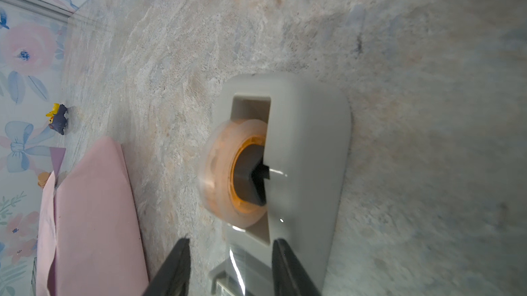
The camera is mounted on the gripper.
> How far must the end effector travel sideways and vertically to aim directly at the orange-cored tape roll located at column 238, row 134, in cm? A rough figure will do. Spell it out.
Zero centimetres right, four centimetres up
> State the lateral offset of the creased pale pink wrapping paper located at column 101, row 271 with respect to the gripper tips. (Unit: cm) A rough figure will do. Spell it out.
Thirteen centimetres left
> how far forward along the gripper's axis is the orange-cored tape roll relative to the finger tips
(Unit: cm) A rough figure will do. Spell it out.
Three centimetres
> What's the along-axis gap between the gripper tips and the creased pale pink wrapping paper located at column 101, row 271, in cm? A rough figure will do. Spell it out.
Seven centimetres
